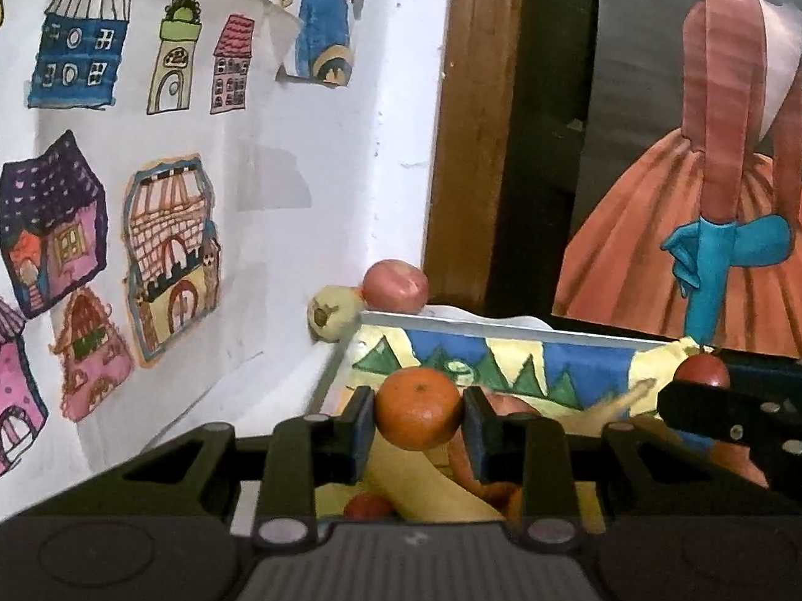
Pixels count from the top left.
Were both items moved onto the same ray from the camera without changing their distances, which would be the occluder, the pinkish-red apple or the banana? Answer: the banana
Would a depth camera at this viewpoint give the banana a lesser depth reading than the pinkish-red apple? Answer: yes
